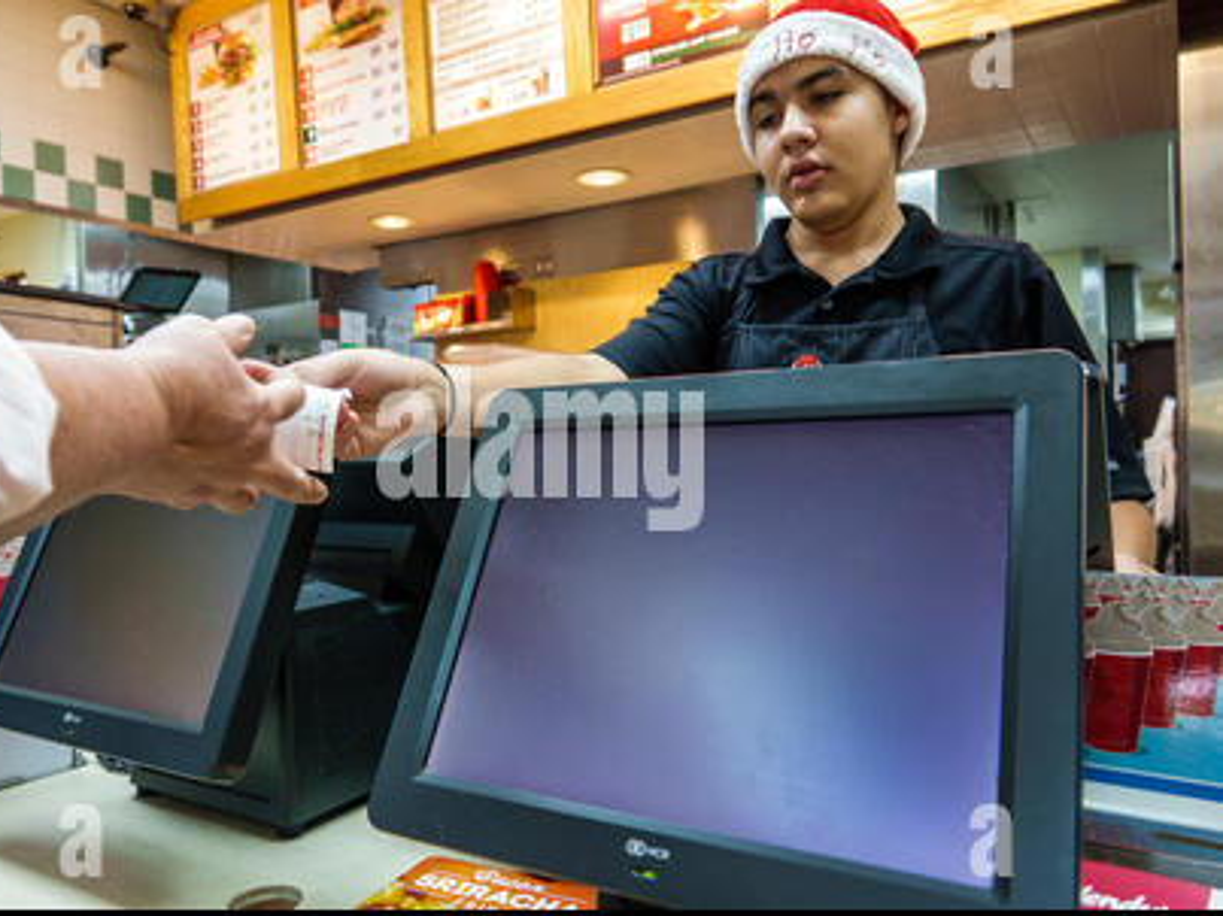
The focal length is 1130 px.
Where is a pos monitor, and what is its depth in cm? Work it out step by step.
Position in the image: (766, 638)
Edge pixels: (402, 699), (1075, 589)
Apparent size = sqrt((1075 - 402)^2 + (699 - 589)^2) = 682 px
Actual size ≈ 36.8 cm
Distance from the camera = focal length * actual size / apparent size = 1130 * 36.8 / 682 = 61.0 cm
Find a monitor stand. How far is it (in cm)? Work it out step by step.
Position in the image: (317, 717)
Edge pixels: (241, 817), (399, 605)
Apparent size = sqrt((399 - 241)^2 + (817 - 605)^2) = 264 px
Actual size ≈ 21.3 cm
Distance from the camera = focal length * actual size / apparent size = 1130 * 21.3 / 264 = 91.2 cm
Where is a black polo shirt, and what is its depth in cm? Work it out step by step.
Position in the image: (881, 292)
Edge pixels: (596, 347), (1081, 335)
Apparent size = sqrt((1081 - 596)^2 + (347 - 335)^2) = 485 px
Actual size ≈ 51.1 cm
Distance from the camera = focal length * actual size / apparent size = 1130 * 51.1 / 485 = 119.1 cm
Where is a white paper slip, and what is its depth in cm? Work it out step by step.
Position in the image: (311, 432)
Edge pixels: (298, 465), (329, 389)
Apparent size = sqrt((329 - 298)^2 + (465 - 389)^2) = 82 px
Actual size ≈ 5.8 cm
Distance from the camera = focal length * actual size / apparent size = 1130 * 5.8 / 82 = 79.9 cm
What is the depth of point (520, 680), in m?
0.67
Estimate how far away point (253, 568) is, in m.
0.85
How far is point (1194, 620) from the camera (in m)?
0.73
